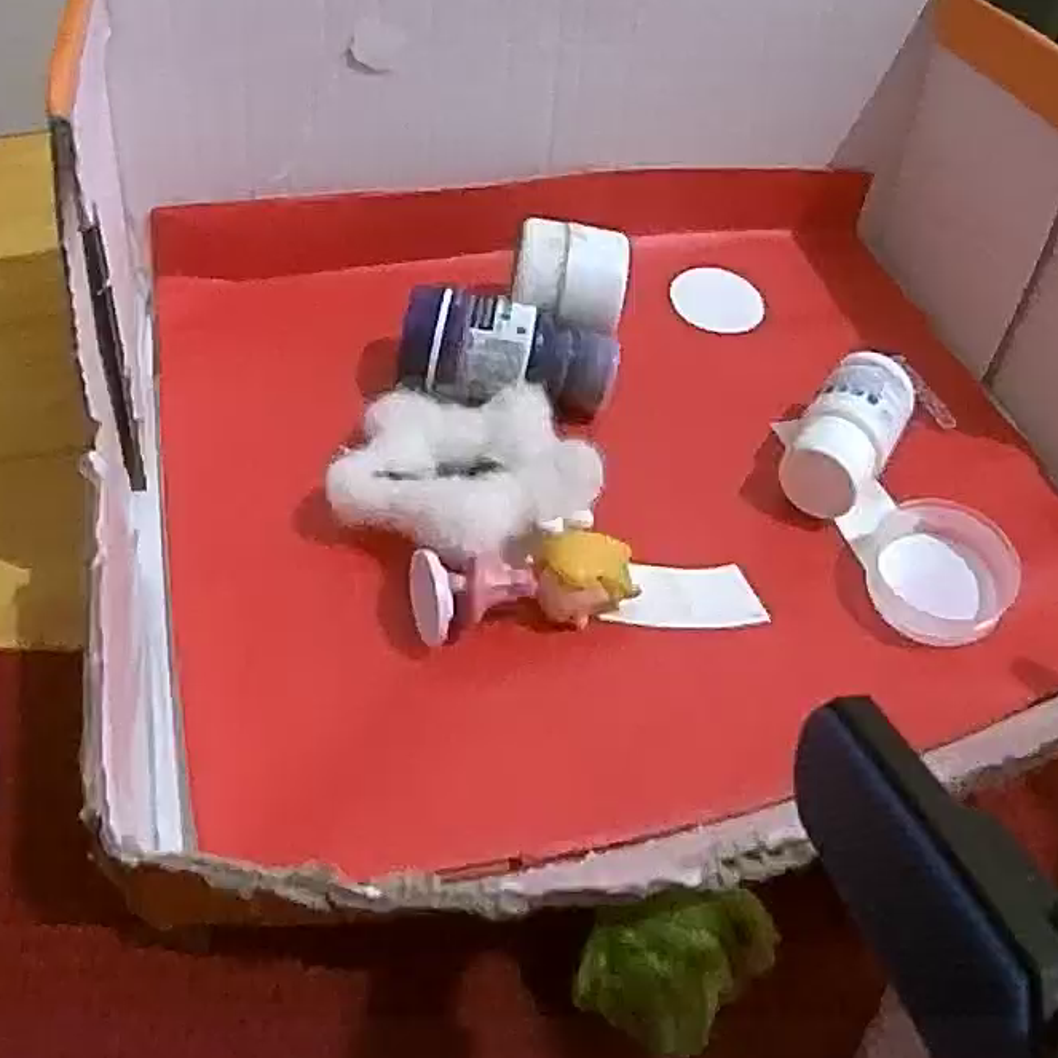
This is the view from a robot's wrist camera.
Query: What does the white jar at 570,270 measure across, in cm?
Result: 3.2
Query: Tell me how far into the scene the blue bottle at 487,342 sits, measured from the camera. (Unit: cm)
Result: 25.2
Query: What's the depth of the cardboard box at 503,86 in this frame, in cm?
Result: 28.4
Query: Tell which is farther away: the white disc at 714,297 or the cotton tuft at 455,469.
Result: white disc
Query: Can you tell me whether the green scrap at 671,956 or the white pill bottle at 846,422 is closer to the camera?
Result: green scrap
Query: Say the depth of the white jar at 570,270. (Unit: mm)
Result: 264
